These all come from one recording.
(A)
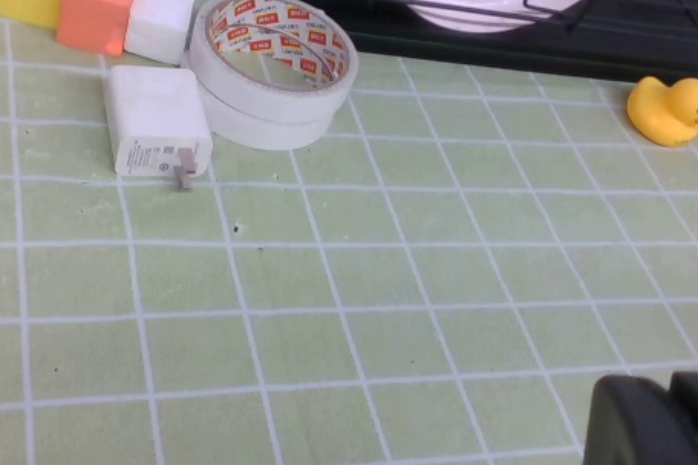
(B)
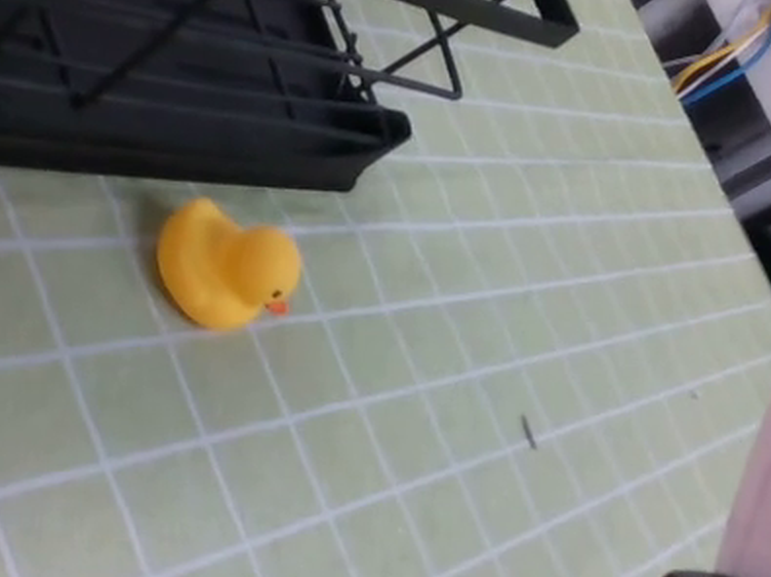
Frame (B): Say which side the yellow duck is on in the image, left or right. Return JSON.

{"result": "left"}

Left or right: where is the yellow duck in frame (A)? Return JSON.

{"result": "right"}

